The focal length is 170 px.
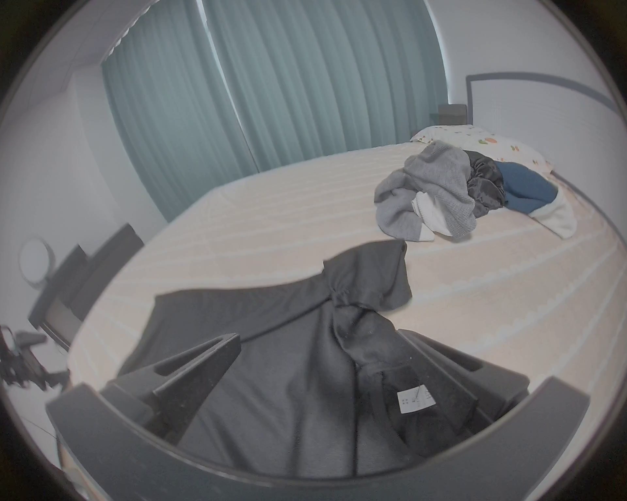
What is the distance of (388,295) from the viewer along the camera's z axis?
0.159 m

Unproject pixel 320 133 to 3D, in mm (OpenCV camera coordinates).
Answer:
(56, -924, 1167)

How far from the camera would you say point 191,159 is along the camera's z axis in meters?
1.334

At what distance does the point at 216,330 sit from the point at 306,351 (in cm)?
13.5

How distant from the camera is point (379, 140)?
1.146 metres

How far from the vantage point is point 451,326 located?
14.4 centimetres

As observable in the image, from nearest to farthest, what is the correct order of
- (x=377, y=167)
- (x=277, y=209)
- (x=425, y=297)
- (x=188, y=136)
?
(x=425, y=297), (x=277, y=209), (x=377, y=167), (x=188, y=136)

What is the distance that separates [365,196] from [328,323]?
0.339m

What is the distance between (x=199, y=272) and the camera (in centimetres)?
33.9

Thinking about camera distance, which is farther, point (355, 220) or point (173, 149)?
point (173, 149)

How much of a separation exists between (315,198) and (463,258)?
0.389 m

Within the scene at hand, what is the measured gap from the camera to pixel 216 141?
4.027 feet

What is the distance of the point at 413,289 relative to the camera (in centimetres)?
19.3

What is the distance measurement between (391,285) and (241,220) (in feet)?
1.556

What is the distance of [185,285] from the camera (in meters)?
0.315

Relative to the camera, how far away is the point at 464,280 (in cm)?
17.6

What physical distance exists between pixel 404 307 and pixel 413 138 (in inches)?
46.14

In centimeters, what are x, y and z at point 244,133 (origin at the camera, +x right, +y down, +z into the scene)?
(-58.2, -99.3, 119.1)

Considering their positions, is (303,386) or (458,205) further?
(458,205)

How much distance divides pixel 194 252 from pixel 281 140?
122.0 cm

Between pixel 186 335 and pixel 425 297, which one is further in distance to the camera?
pixel 186 335

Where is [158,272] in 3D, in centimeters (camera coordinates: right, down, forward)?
(-46.7, 6.6, 39.8)

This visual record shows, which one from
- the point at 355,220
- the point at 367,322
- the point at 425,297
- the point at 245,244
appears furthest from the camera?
the point at 245,244
